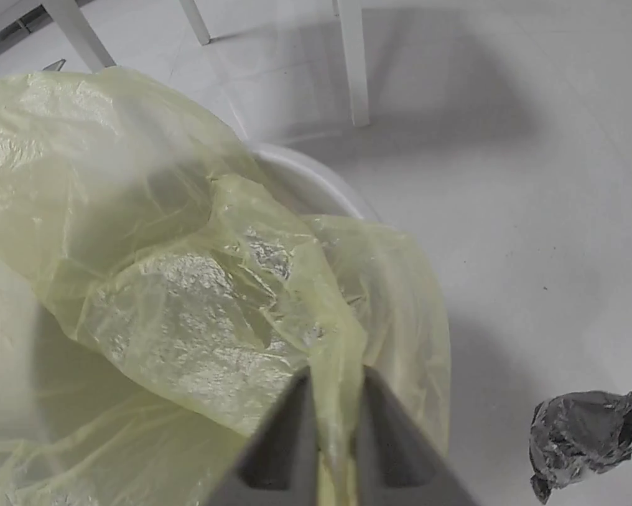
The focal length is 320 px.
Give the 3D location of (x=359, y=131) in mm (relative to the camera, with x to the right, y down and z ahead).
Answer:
(67, -186, 469)

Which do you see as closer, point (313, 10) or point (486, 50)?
point (486, 50)

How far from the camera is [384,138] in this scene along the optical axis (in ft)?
1.492

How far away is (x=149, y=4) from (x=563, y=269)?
137.0cm

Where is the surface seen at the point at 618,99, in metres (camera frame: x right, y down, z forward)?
(0.553, -0.256, 0.399)

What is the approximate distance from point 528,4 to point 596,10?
206mm

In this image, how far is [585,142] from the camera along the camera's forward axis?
387mm

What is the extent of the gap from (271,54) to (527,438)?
753 mm

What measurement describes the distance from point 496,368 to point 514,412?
5.3 cm

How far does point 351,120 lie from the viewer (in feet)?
1.570

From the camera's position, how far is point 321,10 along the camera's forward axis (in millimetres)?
625

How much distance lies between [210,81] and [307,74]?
0.691ft

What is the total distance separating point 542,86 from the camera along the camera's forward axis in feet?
1.437

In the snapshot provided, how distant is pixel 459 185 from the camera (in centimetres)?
40.5

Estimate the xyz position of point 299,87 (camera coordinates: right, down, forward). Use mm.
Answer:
(-32, -295, 530)

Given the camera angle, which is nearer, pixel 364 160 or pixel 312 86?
pixel 364 160

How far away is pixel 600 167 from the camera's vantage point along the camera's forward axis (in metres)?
0.368

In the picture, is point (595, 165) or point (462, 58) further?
point (462, 58)

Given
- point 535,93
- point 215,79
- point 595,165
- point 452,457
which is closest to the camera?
point 452,457

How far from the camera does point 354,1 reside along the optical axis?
0.284m

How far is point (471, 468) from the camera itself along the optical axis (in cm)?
29.0

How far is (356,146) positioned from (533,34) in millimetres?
489

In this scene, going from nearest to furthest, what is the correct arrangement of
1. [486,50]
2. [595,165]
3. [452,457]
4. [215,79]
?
[452,457] < [595,165] < [486,50] < [215,79]
